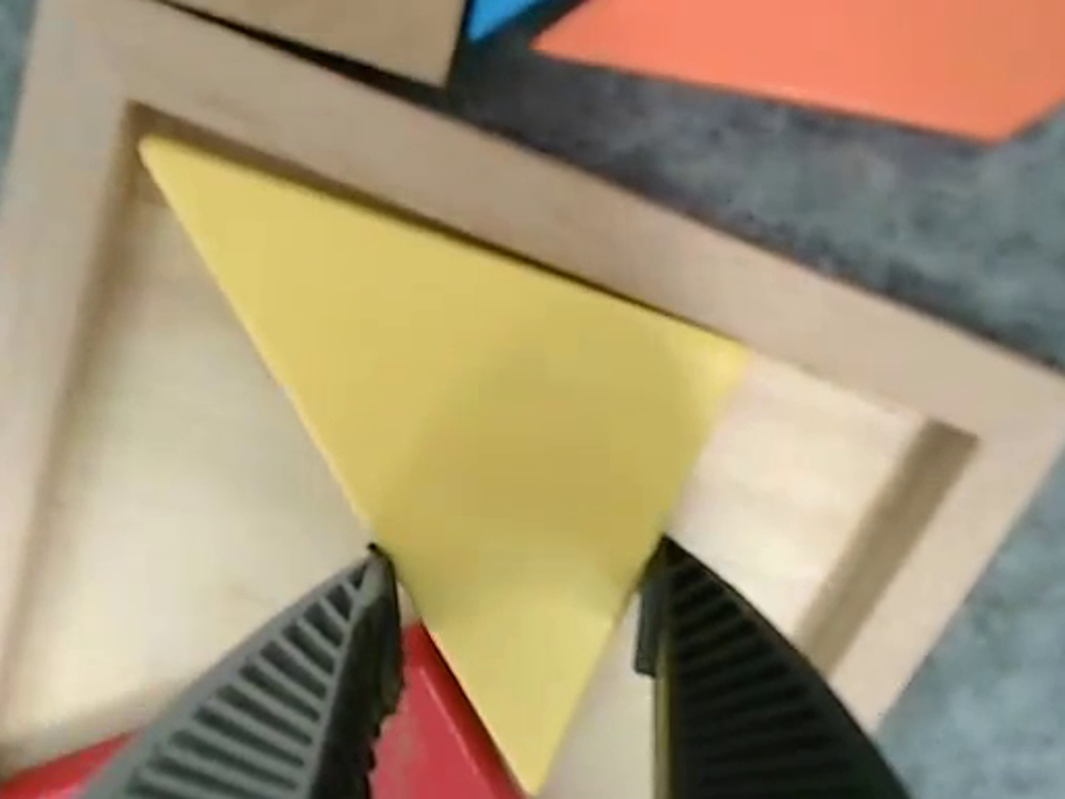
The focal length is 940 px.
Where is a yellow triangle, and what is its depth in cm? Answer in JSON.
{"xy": [508, 417], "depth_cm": 11.1}
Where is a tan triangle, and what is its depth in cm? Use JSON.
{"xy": [375, 7], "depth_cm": 9.1}
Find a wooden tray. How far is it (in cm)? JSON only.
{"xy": [140, 502], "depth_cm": 12.1}
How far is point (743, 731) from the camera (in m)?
0.09
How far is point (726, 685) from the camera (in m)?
0.10
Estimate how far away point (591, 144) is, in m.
0.10
